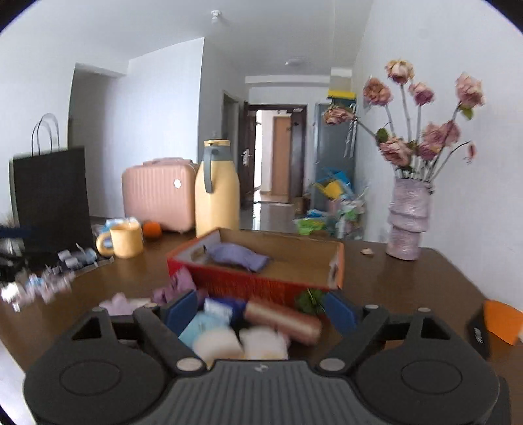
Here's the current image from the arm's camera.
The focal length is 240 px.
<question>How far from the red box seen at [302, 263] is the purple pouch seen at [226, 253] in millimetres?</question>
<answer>193 mm</answer>
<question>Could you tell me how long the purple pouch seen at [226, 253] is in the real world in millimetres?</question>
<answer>155 mm</answer>
